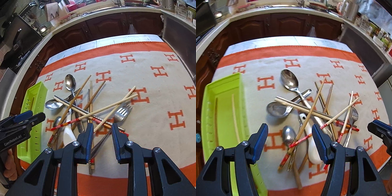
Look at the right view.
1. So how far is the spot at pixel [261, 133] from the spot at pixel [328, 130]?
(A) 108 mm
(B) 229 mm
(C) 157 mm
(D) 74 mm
C
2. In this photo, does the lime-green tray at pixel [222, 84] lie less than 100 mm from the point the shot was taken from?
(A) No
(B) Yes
A
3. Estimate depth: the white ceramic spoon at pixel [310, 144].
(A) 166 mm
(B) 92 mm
A
